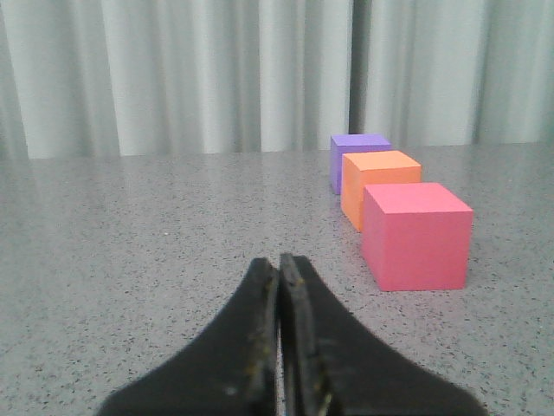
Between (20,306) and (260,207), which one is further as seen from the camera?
(260,207)

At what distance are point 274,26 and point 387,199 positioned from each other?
1.436ft

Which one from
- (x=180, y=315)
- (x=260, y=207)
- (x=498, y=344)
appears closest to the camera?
(x=498, y=344)

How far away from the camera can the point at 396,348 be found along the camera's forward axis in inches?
9.73

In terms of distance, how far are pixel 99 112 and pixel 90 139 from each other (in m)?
0.054

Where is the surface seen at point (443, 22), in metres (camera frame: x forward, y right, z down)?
(0.675, 0.262, -0.263)

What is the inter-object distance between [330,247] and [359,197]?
0.056 metres

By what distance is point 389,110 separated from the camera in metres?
0.713

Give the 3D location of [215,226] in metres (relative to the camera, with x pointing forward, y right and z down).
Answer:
(0.419, -0.062, 0.037)

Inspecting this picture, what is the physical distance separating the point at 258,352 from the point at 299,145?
676 mm

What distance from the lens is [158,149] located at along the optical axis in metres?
0.728

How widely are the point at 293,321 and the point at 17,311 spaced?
272mm

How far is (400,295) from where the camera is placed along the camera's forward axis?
0.299 meters

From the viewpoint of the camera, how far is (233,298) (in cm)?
9.5

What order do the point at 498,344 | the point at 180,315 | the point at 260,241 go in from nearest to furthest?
the point at 498,344 < the point at 180,315 < the point at 260,241

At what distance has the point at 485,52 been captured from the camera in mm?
692

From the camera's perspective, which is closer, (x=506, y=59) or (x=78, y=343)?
(x=78, y=343)

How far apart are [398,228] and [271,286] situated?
0.202m

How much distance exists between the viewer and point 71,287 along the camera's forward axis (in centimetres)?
31.9

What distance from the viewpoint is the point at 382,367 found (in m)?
0.066

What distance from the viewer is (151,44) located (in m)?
0.676

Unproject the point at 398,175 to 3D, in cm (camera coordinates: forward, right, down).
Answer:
(38.4, 10.9, -1.2)

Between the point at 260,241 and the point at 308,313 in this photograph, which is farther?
the point at 260,241
